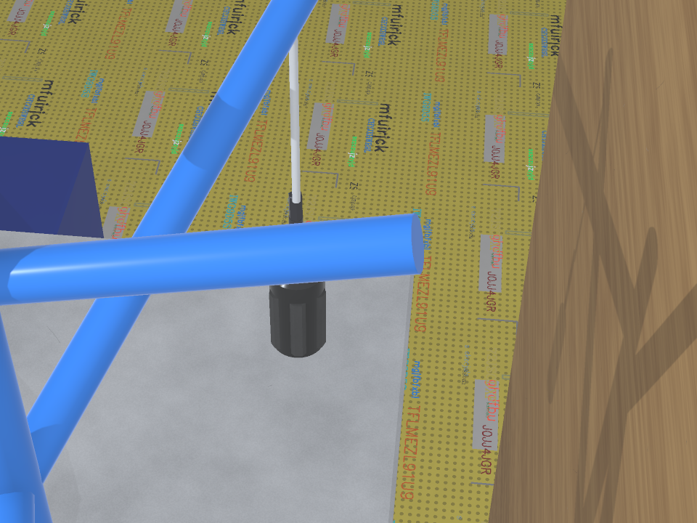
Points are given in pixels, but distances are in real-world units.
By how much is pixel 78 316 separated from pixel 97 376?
18.43 inches

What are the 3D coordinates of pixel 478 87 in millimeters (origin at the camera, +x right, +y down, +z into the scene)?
(227, -303, 2402)

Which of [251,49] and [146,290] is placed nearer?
[146,290]

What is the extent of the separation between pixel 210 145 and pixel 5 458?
0.10 metres

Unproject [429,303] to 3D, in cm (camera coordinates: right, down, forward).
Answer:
(12.0, 6.2, 204.2)

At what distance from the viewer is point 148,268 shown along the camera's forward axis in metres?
0.26

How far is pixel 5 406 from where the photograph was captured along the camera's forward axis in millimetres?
298

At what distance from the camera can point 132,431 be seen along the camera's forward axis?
0.74 m

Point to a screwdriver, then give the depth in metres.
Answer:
[298, 309], 0.471 metres

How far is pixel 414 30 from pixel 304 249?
2305mm

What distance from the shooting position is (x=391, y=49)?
8.120 ft

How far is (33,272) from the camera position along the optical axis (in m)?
0.27

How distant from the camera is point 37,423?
32.9 centimetres

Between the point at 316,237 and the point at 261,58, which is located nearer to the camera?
the point at 316,237

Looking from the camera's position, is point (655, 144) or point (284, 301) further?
point (284, 301)

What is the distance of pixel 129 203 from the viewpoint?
7.165ft

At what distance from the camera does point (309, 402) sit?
75.4 centimetres
